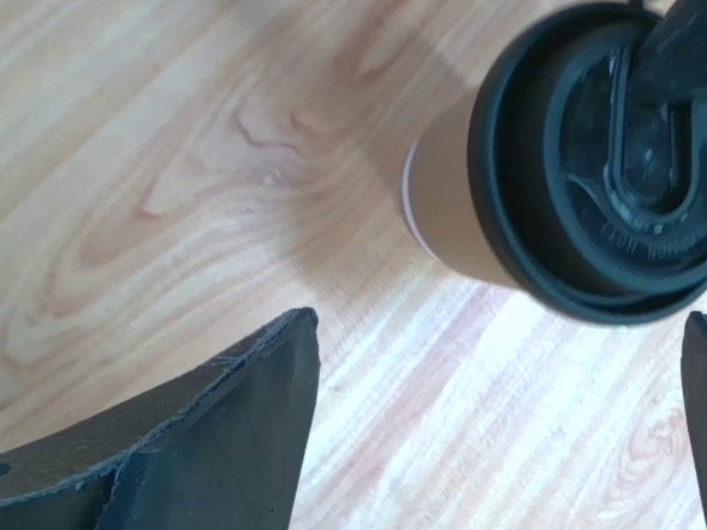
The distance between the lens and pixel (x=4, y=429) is 9.8 in.
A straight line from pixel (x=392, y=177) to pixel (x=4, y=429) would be 5.6 in long.
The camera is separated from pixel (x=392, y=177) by 11.1 in.
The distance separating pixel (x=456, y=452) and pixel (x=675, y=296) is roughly 4.7 in.
